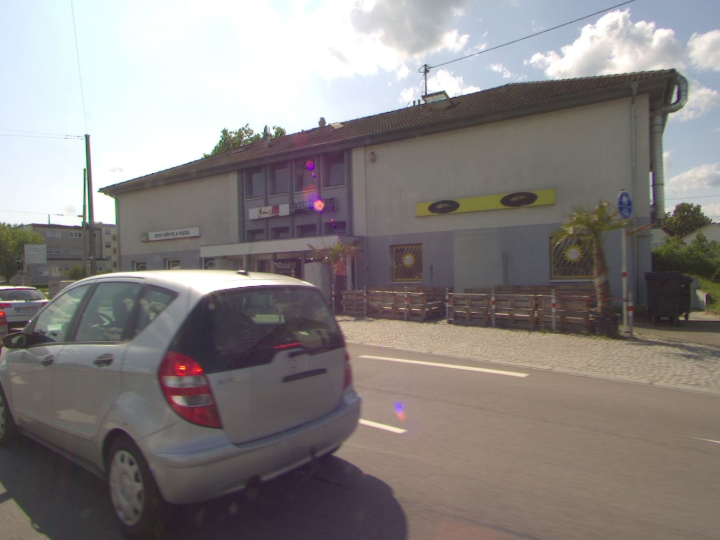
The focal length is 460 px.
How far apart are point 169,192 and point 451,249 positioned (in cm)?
1674

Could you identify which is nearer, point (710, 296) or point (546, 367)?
point (546, 367)

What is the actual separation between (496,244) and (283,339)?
1381cm

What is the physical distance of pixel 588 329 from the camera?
408 inches

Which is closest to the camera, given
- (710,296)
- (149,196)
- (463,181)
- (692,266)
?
(463,181)

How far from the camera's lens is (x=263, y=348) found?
3.94 m

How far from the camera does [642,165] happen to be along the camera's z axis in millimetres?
14244

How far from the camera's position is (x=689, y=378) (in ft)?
22.4

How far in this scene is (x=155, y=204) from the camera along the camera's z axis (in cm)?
2612

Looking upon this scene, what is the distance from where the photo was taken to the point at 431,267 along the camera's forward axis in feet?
57.9

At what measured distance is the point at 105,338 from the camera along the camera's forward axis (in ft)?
11.2

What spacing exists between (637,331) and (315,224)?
43.9 feet

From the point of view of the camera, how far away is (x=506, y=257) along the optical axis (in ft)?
53.4

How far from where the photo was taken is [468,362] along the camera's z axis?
842 cm

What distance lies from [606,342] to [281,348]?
7911 mm

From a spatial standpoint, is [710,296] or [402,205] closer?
[402,205]

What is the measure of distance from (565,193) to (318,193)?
10.0m

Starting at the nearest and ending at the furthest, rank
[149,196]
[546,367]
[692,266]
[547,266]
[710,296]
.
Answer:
[546,367] < [547,266] < [149,196] < [710,296] < [692,266]

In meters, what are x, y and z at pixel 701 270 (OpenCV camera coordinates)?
(25.91, 0.06, 35.21)

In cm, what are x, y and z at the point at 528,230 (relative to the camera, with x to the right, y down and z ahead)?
(580, -130, 1589)

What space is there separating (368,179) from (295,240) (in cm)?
391

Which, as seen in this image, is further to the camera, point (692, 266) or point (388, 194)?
point (692, 266)

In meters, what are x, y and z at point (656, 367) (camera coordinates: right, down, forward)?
(4.80, 1.52, 7.48)
